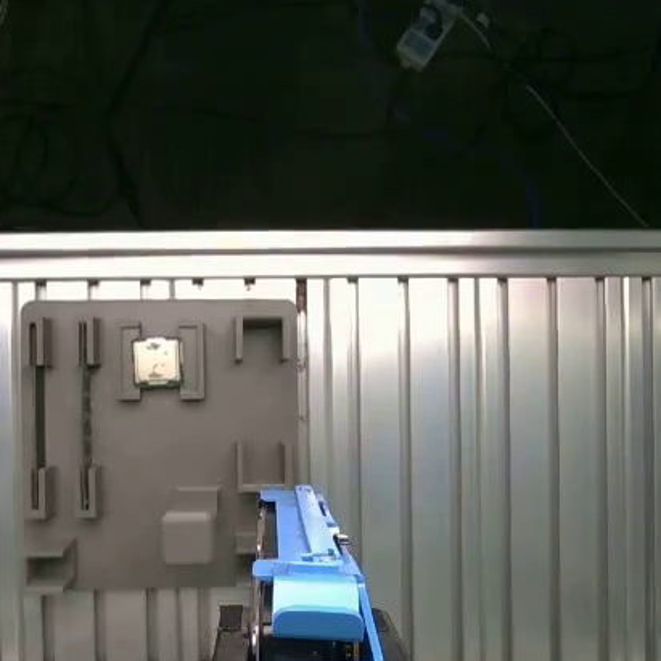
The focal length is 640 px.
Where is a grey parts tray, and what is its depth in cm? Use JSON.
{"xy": [160, 404], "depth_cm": 47.8}
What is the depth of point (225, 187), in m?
1.325
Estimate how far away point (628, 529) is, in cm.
51.0
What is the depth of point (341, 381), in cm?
49.7
